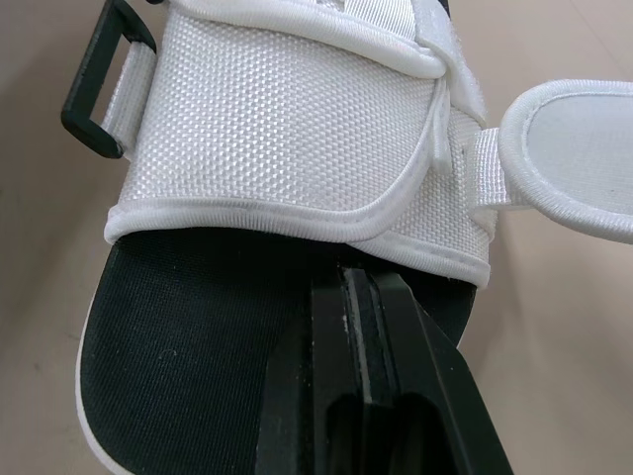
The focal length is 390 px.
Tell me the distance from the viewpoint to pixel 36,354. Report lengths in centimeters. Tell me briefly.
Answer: The depth of pixel 36,354 is 10.2 cm.
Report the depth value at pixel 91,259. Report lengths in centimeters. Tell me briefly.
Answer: Pixel 91,259 has a depth from the camera of 11.5 cm.
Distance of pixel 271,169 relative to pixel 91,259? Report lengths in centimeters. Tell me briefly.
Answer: distance from pixel 91,259 to pixel 271,169 is roughly 6.9 cm
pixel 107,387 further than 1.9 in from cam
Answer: yes
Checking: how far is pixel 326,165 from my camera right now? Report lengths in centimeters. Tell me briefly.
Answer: The camera is separated from pixel 326,165 by 8.6 cm.
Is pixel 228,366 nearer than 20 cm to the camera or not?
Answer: yes
